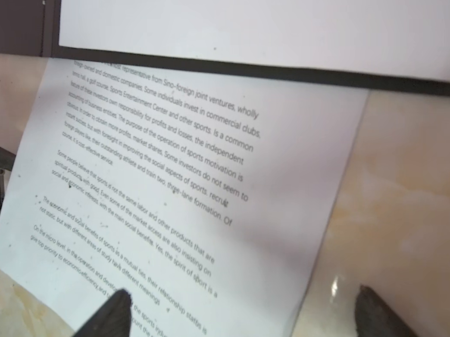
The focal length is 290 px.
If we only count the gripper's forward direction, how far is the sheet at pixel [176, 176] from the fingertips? 5.6 cm.
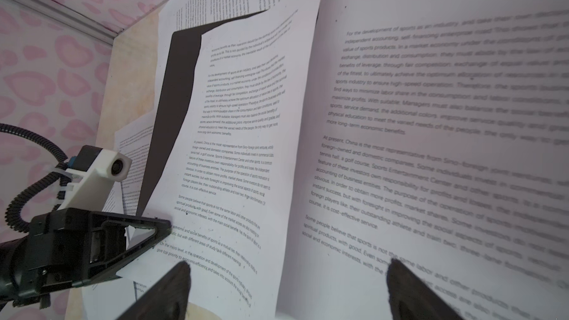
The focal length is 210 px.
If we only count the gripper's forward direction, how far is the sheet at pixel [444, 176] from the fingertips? 4.7 cm.
